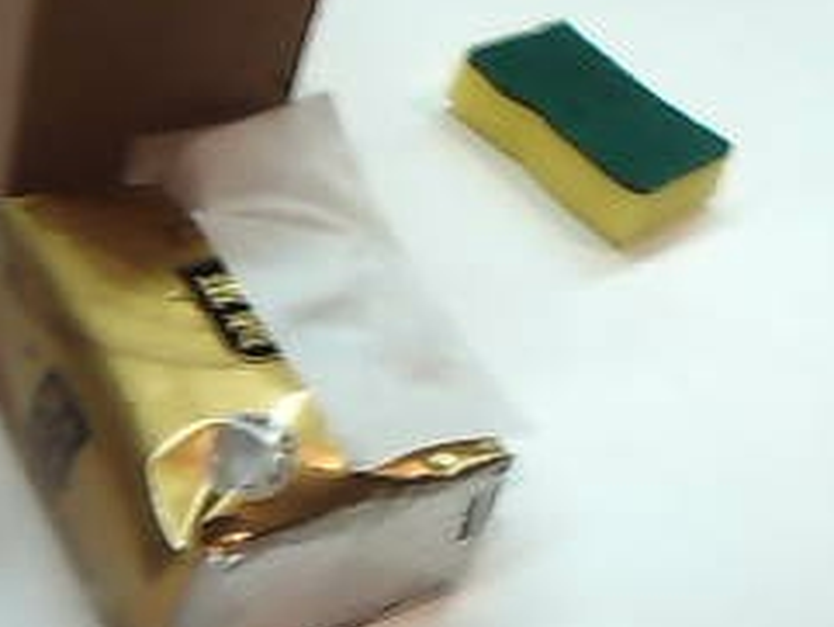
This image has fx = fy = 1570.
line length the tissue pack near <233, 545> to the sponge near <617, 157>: 10.9 inches
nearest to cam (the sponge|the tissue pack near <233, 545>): the tissue pack
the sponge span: 4.4 inches
